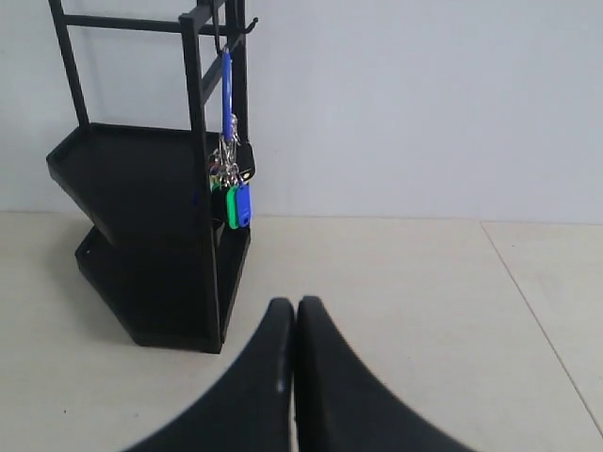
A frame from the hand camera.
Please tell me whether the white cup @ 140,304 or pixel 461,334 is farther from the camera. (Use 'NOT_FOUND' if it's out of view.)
NOT_FOUND
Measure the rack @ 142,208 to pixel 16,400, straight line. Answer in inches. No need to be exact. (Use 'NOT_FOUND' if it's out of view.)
About 10 inches.
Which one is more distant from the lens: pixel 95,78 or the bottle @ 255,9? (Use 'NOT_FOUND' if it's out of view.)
NOT_FOUND
